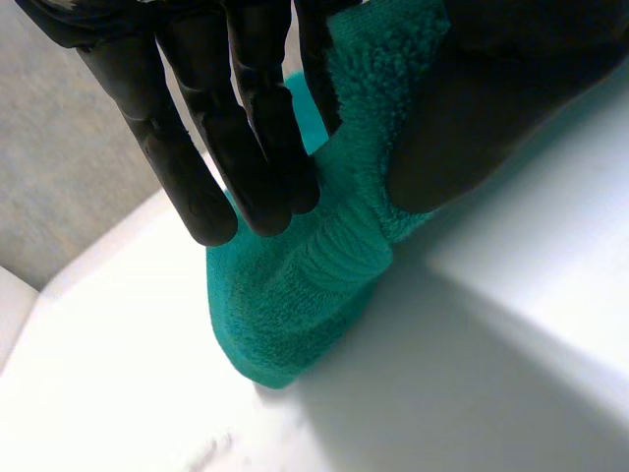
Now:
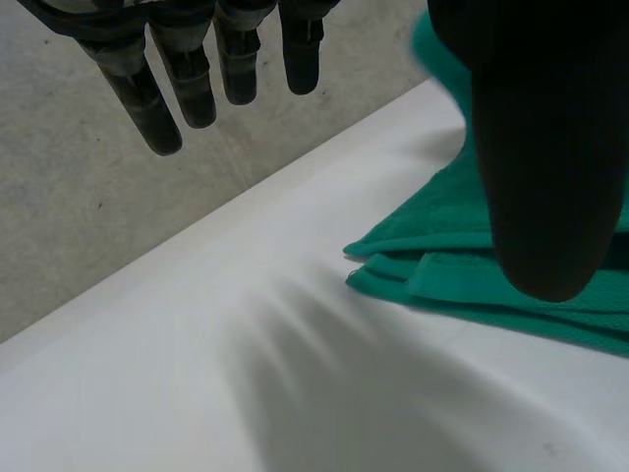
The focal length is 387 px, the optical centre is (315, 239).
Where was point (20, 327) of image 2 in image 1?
[111, 225]
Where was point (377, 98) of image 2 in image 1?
out of view
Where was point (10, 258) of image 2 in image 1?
[92, 163]
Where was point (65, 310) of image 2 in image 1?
[146, 206]
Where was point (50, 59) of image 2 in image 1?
out of view
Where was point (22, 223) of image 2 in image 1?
[96, 130]
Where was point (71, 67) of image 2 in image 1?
out of view
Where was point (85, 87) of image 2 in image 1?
out of view
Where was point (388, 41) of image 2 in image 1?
out of view
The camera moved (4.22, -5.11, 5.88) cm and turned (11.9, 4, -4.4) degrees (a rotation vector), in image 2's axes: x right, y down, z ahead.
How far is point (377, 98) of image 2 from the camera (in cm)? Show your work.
Same point in image 1: out of view, so can't triangulate
Estimated depth ≈ 75.3 cm
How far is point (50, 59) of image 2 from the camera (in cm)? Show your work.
Same point in image 1: out of view, so can't triangulate
Estimated depth ≈ 52.6 cm
